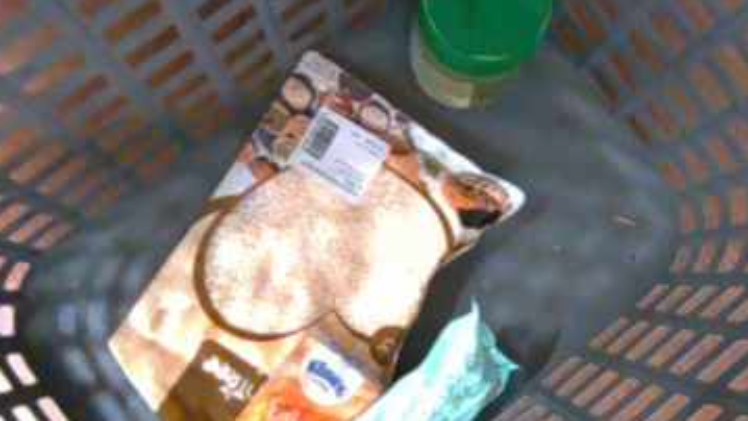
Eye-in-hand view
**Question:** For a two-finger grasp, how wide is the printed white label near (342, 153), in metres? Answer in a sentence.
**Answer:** The width across the printed white label near (342, 153) works out to 0.049 metres.

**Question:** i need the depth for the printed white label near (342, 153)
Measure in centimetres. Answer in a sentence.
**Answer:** The printed white label near (342, 153) has a depth from the camera of 39.3 centimetres.

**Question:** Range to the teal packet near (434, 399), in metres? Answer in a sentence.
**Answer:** The teal packet near (434, 399) is at a depth of 0.344 metres.

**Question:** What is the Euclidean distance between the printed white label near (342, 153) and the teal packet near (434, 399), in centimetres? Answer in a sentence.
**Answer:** The distance of the printed white label near (342, 153) from the teal packet near (434, 399) is about 15.2 centimetres.

